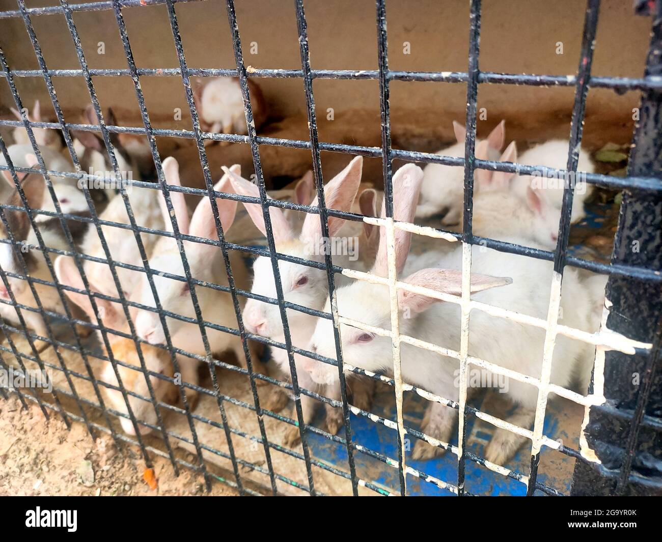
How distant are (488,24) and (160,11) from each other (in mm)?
3137

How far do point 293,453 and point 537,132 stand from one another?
12.6 feet

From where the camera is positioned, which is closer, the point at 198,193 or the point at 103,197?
the point at 198,193

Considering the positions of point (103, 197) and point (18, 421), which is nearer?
point (18, 421)

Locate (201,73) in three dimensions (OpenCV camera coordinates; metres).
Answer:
(-0.34, -0.51, 1.28)

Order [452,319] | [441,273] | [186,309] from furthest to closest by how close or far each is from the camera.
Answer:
[186,309] > [452,319] > [441,273]

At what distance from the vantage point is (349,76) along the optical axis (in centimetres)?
106

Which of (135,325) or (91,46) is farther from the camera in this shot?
(91,46)

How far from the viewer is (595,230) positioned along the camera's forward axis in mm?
3803

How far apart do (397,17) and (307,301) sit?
124 inches

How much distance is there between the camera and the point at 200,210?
2326 millimetres

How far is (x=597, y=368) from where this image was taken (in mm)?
1147

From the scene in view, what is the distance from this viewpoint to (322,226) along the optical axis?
128 cm

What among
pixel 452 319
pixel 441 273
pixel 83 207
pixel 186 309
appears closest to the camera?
pixel 441 273

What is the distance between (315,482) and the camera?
2381 millimetres

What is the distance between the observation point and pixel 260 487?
2449 millimetres

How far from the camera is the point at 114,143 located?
15.1ft

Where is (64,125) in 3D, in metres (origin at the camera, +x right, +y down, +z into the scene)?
(-0.90, -0.49, 1.67)

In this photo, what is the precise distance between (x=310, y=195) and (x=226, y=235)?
3.11ft

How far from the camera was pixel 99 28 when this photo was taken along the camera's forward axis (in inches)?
201

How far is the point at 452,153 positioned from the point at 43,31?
178 inches

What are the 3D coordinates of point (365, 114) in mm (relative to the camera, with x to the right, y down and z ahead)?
(345, -1572, 4945)

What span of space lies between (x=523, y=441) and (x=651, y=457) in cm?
132
